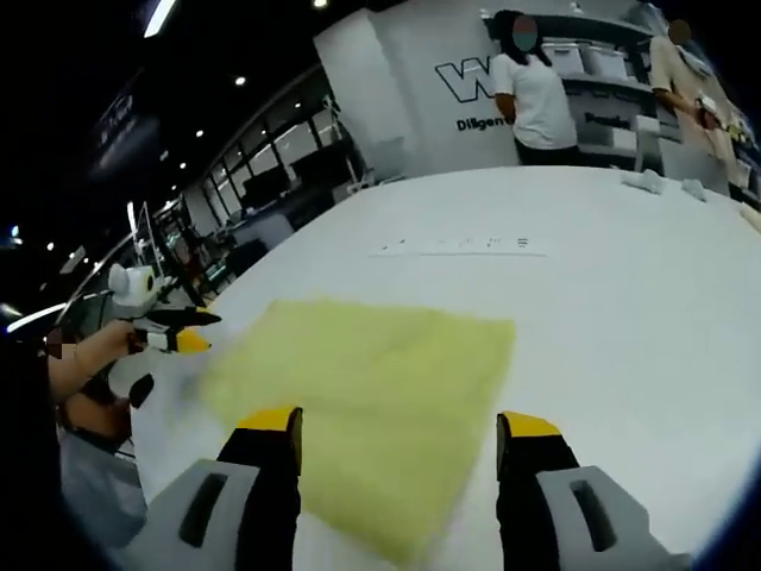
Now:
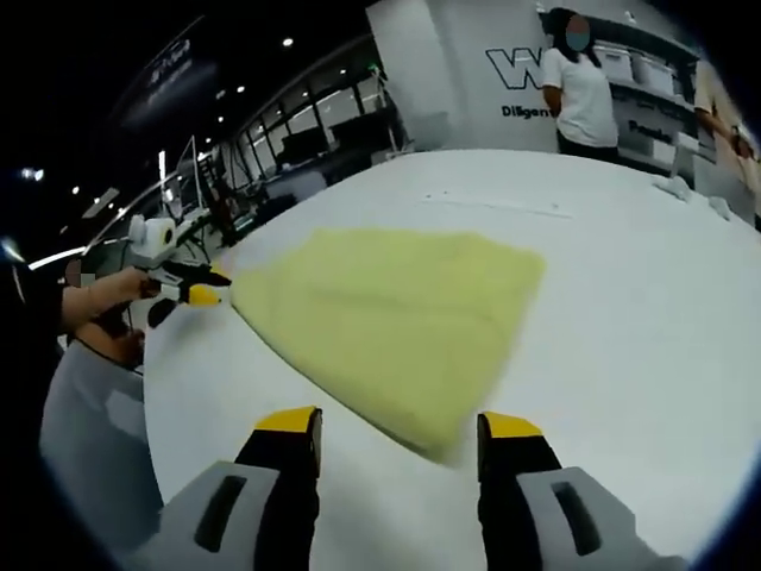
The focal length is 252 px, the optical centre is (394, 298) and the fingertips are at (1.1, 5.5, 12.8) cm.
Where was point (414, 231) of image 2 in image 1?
[369, 302]
